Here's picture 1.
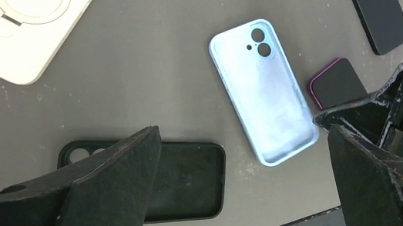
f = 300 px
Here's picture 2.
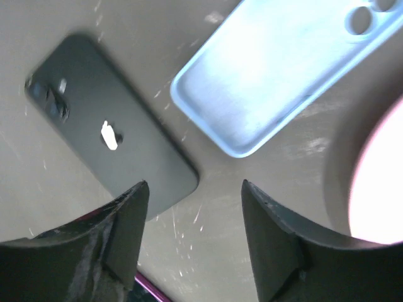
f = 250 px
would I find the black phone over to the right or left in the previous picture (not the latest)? Right.
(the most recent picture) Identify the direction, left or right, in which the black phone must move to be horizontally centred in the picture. Right.
